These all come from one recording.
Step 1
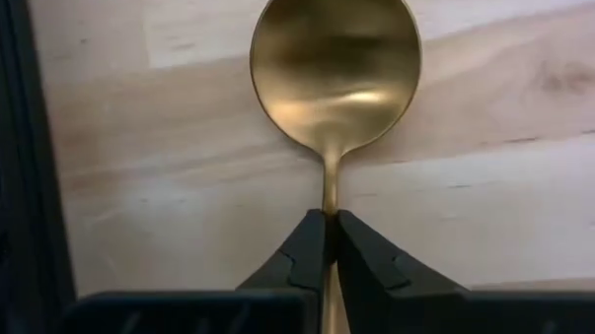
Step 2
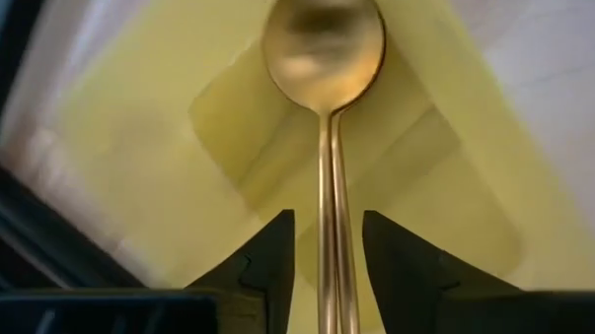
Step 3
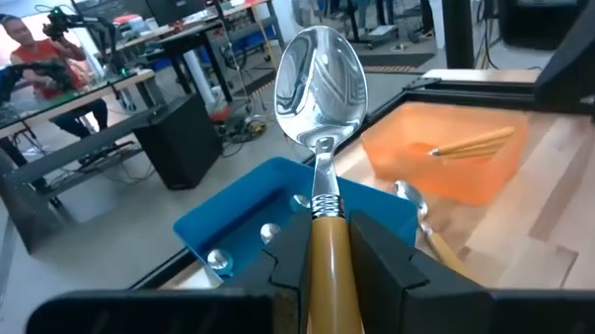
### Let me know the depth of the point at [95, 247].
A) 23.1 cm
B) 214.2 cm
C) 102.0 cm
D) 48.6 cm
B)

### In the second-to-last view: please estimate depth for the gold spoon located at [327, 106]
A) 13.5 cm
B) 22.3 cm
A)

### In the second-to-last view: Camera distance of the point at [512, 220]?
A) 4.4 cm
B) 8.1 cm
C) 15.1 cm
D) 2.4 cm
C)

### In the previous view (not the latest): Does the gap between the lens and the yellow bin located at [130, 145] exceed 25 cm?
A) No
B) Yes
A)

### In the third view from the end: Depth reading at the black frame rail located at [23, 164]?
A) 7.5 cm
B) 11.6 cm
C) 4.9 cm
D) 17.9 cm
B)

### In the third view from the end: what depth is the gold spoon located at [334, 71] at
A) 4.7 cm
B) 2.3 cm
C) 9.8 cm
C)

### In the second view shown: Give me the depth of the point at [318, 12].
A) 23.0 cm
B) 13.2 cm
B)

